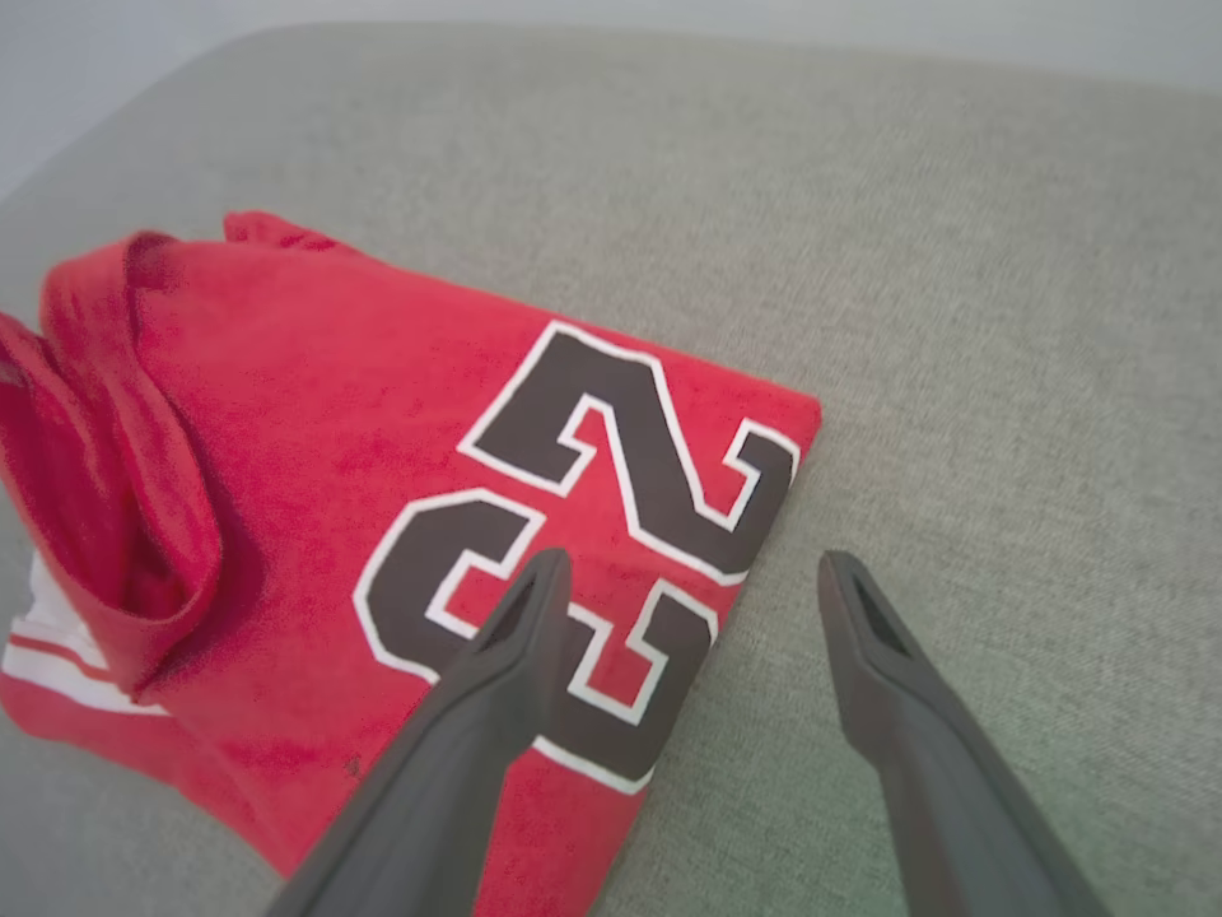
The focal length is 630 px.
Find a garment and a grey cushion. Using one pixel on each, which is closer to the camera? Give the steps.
Garment: at (299, 431), depth ~ 15.4 cm
Grey cushion: at (1125, 297), depth ~ 19.4 cm
Comparison: 15.4 < 19.4
Closer to the camera: garment
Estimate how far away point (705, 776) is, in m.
0.15
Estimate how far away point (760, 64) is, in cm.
30.9
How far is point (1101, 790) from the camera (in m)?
0.13
